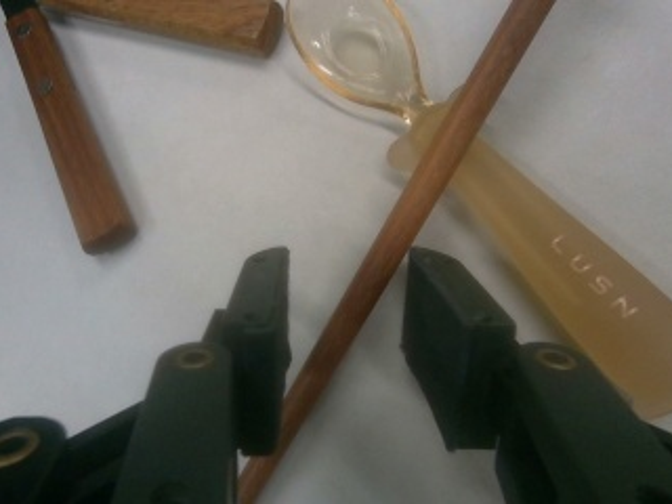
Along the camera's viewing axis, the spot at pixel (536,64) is 4.7 in out.
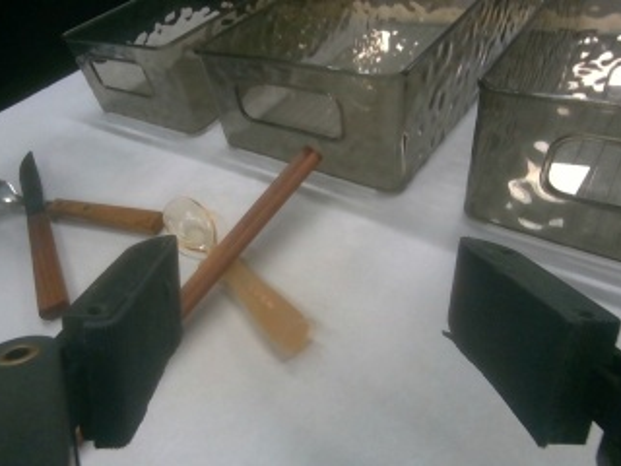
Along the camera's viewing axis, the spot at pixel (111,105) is 15.6 in out.
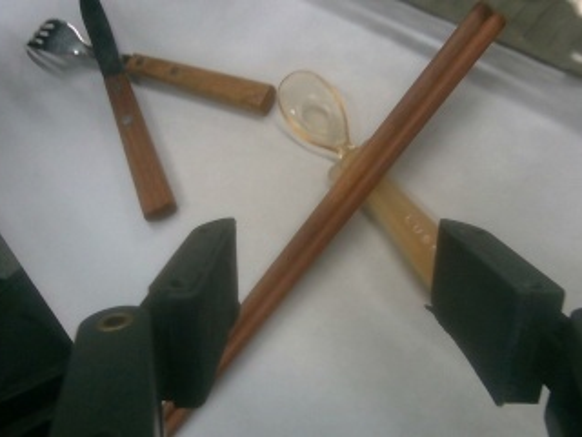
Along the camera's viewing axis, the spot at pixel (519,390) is 2.8 in out.
